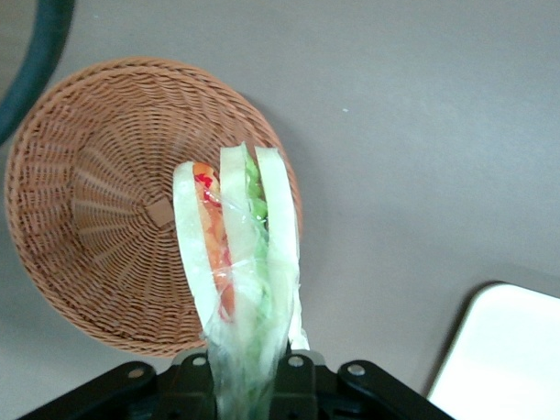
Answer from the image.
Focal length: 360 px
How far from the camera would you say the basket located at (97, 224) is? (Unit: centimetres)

About 38.9 centimeters.

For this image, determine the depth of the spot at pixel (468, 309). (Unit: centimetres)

About 38.0 centimeters.

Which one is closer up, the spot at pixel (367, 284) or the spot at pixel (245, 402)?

The spot at pixel (245, 402).

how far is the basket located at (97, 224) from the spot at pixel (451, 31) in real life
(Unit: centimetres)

About 40.7 centimeters.

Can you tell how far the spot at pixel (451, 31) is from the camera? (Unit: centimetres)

About 33.3 centimeters.

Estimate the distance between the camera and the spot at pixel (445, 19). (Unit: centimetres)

About 33.1 centimeters.

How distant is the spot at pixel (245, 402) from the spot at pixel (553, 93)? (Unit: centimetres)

About 39.0 centimeters.

